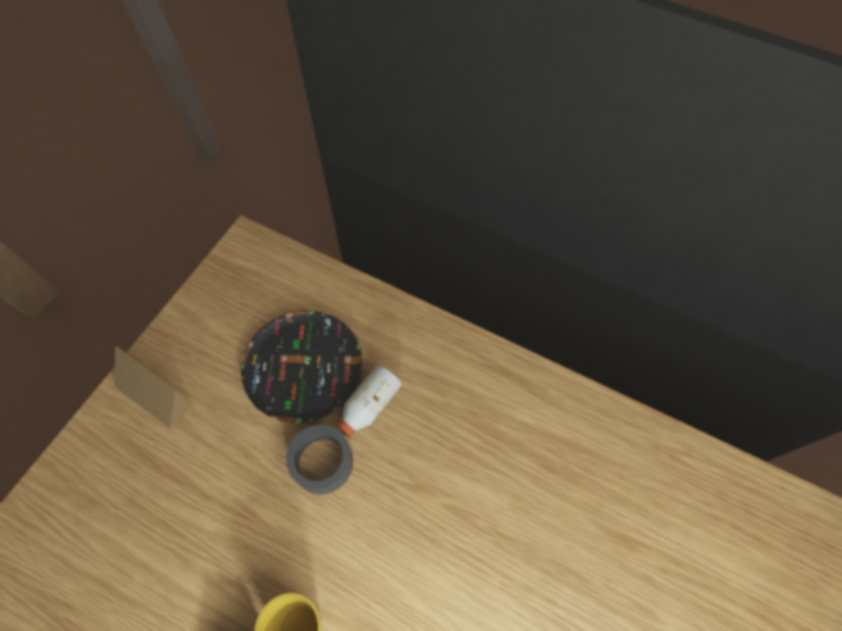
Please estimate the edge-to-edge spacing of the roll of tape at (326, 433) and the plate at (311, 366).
18 millimetres
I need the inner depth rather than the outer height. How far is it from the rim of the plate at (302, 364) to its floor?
12 millimetres
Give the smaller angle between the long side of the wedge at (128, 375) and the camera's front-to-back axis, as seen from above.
57 deg
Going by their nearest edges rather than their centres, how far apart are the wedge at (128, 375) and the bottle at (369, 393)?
255 millimetres
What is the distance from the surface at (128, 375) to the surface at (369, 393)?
404 millimetres
